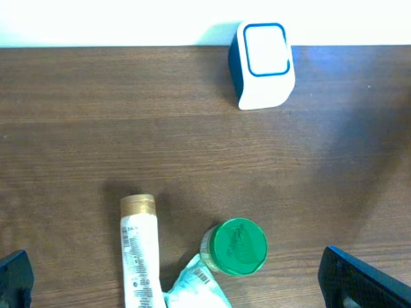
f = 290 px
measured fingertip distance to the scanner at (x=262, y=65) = 429 mm
